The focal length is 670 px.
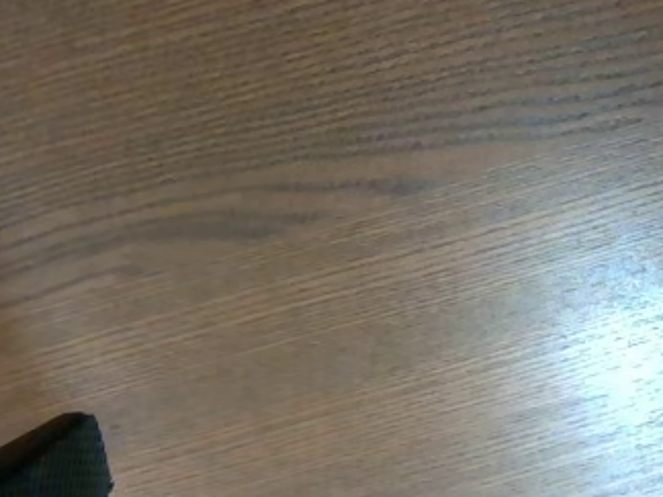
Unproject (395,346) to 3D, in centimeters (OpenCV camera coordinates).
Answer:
(2.4, 3.5, 24.0)

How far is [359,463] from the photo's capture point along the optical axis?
260 millimetres

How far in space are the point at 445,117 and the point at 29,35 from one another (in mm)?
125

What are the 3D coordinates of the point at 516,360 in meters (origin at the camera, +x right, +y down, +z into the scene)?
(0.069, 0.042, 0.243)

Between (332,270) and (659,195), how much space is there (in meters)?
0.116

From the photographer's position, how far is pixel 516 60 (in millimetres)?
201

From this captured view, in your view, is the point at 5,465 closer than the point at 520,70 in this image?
Yes

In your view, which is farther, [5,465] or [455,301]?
[455,301]

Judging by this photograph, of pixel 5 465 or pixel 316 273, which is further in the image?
pixel 316 273

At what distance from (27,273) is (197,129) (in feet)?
0.245

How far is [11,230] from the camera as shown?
22.4 cm

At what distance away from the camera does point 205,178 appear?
0.712 feet

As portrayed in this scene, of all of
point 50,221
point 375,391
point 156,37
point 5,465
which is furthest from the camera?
point 375,391

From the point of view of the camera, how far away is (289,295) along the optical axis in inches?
9.17

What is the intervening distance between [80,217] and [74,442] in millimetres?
140

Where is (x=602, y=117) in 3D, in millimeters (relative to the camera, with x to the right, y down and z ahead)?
(89, -43, 207)

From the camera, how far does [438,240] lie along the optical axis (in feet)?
0.737

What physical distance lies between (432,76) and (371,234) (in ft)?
0.184

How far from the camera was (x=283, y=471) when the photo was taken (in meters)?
0.261

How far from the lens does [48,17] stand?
7.81 inches

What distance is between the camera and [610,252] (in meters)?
0.226

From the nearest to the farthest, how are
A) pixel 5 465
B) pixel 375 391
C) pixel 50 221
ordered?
1. pixel 5 465
2. pixel 50 221
3. pixel 375 391

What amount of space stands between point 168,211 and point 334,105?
0.064m
